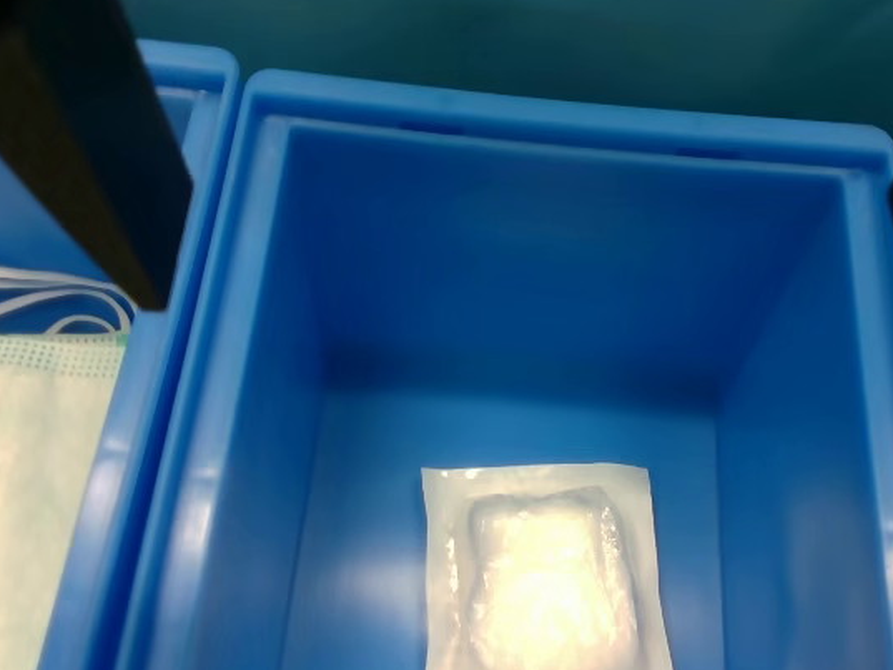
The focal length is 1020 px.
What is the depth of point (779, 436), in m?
0.27
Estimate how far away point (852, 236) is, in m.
0.24
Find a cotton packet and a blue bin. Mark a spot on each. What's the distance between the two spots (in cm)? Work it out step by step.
Cotton packet: pixel (542, 574), depth ~ 27.7 cm
Blue bin: pixel (454, 281), depth ~ 29.0 cm
Gap in the image plane ~ 8.3 cm
Depth gap = 29.0 - 27.7 = 1.3 cm
Total distance = sqrt(gap in the image plane**2 + depth gap**2) = sqrt(8.3**2 + 1.3**2) = 8.4 cm
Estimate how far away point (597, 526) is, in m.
0.28
